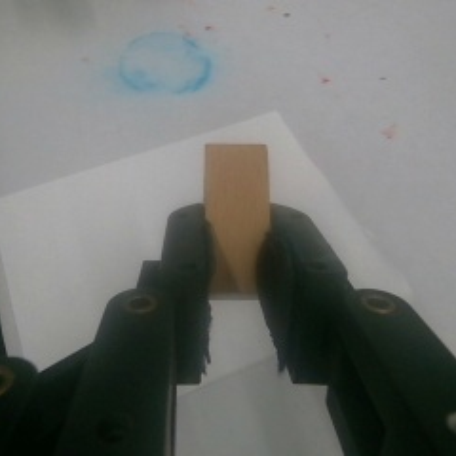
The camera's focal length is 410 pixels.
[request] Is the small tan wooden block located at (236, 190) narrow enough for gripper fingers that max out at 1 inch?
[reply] yes
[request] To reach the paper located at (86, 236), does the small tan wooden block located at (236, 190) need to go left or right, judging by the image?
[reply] left
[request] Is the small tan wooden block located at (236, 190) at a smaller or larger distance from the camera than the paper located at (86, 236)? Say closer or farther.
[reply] closer
